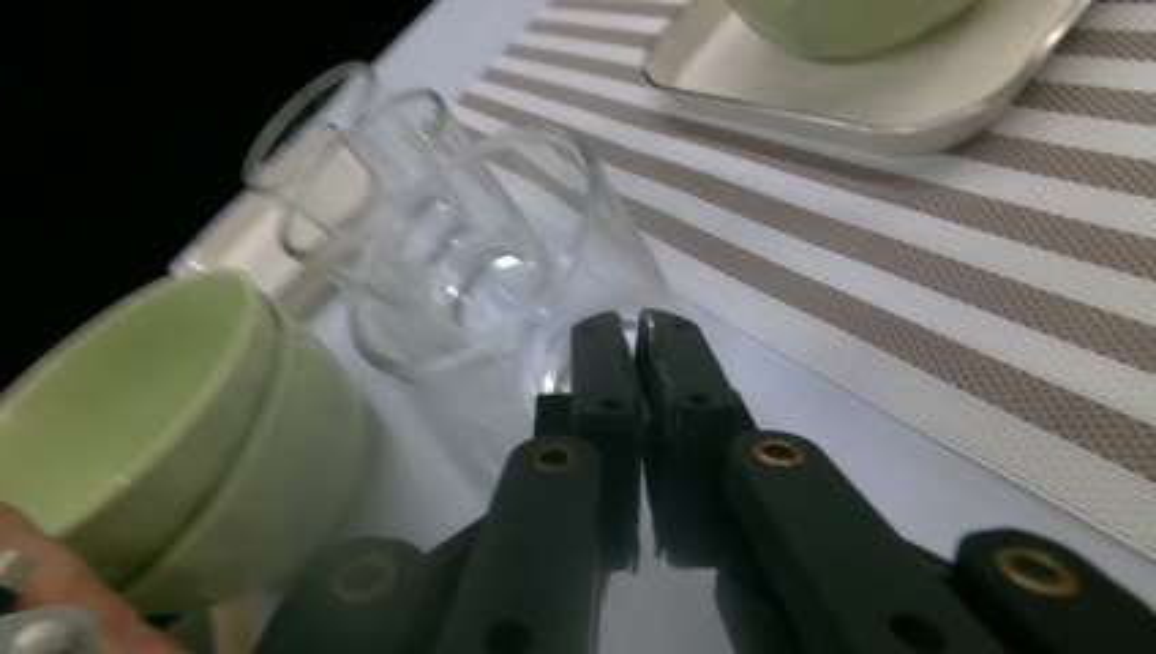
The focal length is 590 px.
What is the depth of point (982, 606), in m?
0.052
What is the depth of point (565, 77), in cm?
33.2
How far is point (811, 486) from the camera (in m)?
0.063
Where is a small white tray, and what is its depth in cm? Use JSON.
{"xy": [898, 102], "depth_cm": 20.1}
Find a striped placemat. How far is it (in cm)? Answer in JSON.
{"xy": [941, 273], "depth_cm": 16.5}
